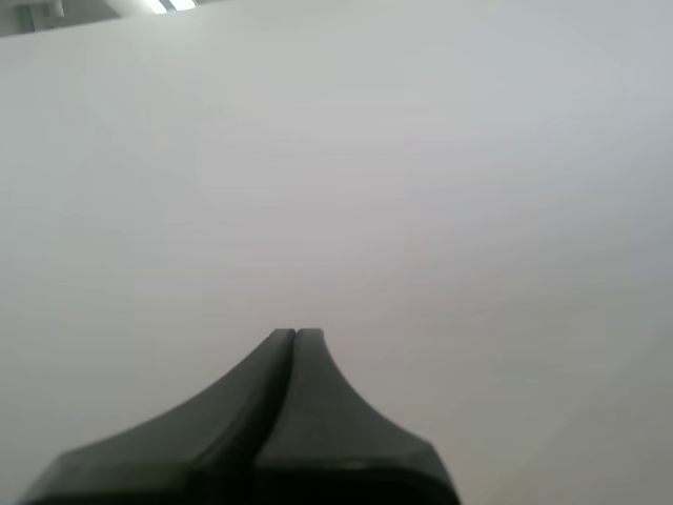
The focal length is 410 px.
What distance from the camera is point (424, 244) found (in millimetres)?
452

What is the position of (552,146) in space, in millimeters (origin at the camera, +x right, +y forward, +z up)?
(225, 437, 113)

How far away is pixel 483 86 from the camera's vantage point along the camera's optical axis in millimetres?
430

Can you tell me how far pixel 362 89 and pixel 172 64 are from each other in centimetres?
20.6

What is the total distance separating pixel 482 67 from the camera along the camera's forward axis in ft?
1.406

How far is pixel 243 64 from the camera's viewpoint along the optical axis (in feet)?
1.423

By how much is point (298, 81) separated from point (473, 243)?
25.8 cm

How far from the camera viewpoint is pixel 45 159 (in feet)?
1.478

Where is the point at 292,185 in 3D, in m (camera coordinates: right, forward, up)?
(-0.056, 0.445, 0.071)

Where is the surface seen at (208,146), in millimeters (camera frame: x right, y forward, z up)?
(-146, 441, 113)

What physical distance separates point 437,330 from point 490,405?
0.109 metres

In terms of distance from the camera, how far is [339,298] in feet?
1.508

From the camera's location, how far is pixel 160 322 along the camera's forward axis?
46.4cm

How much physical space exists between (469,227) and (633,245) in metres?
0.185

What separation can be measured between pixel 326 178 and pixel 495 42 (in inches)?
8.96

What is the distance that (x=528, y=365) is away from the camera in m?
0.465

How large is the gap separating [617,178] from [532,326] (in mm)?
187

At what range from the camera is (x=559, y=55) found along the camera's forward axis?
42.3 centimetres
